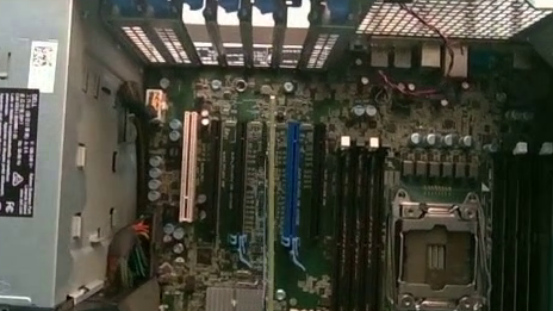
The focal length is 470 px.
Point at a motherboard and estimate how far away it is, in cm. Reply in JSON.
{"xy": [353, 207], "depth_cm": 37.0}
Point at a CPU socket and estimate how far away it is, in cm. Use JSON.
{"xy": [435, 271], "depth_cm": 36.6}
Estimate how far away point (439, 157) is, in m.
0.372
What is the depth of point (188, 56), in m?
0.350
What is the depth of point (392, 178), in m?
0.373
